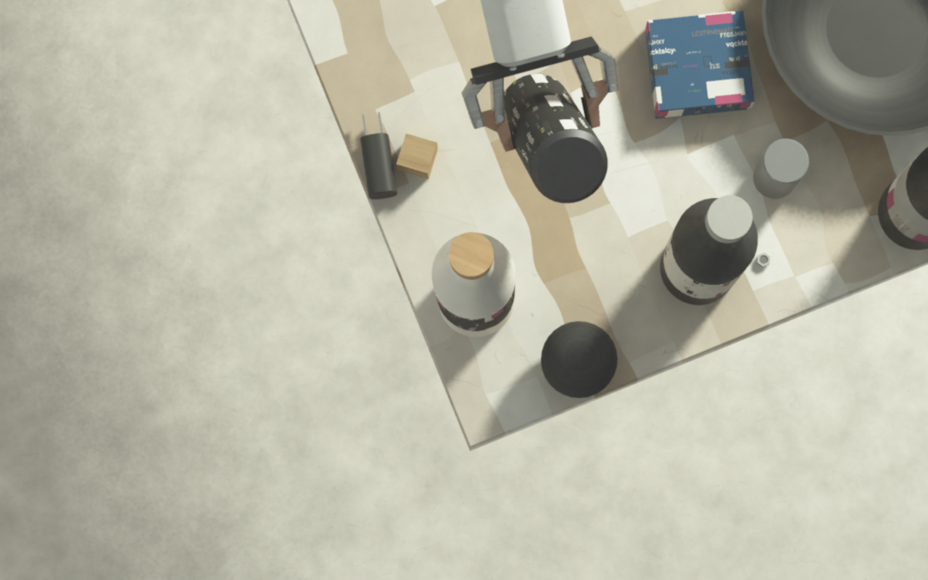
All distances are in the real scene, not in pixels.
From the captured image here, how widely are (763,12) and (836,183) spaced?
0.147 metres

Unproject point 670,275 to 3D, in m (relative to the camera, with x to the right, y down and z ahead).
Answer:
(0.156, -0.011, 1.546)

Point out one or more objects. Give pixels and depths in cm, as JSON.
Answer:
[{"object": "bottle", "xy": [709, 249], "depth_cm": 143.0}, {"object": "cylinder", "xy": [781, 168], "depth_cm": 154.8}]

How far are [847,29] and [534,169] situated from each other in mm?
375

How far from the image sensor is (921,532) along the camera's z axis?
7.940 ft

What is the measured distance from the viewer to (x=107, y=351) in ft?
8.102

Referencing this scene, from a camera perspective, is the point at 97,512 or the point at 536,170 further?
the point at 97,512

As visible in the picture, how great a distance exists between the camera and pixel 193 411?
8.063 ft

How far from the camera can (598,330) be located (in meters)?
1.556

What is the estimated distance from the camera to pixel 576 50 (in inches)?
55.51

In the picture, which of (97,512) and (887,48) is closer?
(887,48)

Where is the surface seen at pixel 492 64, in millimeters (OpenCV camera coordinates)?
(20, -156, 1422)

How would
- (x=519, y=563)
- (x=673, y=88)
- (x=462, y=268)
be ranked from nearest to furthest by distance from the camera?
(x=462, y=268) < (x=673, y=88) < (x=519, y=563)

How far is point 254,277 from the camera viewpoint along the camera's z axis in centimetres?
247.8

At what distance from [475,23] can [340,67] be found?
0.370 feet

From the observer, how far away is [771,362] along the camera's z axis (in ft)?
8.041

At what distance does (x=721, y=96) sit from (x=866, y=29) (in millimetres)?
133

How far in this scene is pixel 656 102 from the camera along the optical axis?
1598mm
